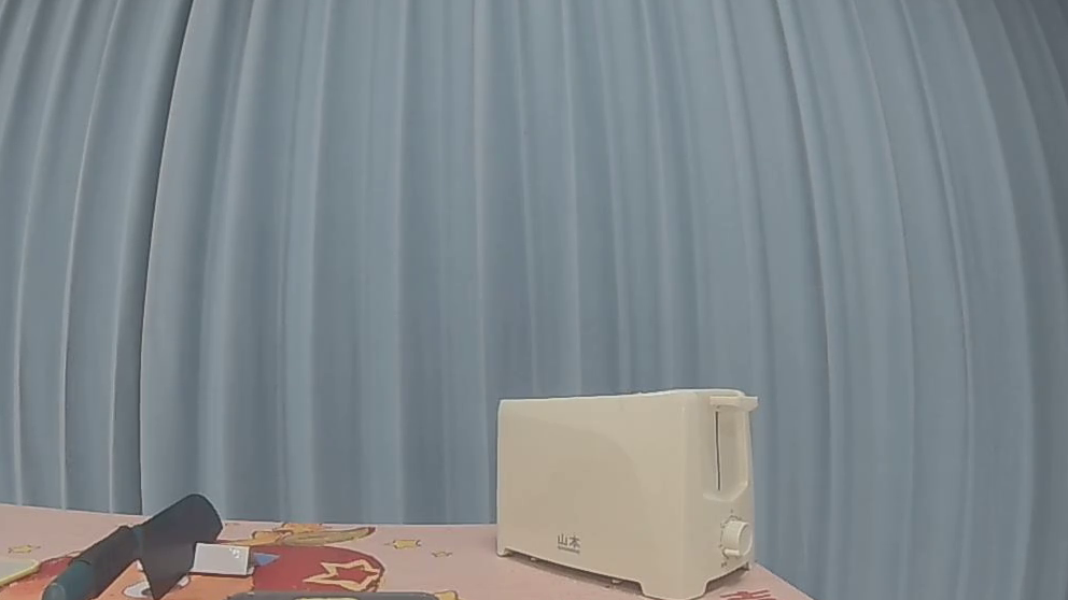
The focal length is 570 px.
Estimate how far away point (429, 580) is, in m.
0.474
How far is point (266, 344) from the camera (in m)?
1.258
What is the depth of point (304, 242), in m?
1.219
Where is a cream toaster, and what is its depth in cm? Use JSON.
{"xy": [636, 486], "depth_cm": 41.9}
